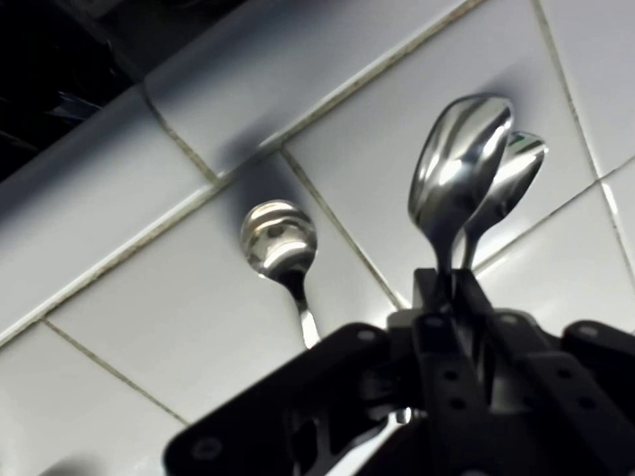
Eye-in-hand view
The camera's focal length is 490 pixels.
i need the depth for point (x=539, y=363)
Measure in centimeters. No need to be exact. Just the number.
10
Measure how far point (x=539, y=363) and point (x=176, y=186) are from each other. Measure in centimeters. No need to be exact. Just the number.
14
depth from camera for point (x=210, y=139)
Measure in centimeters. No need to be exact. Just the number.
18
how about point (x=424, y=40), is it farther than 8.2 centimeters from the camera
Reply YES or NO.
YES
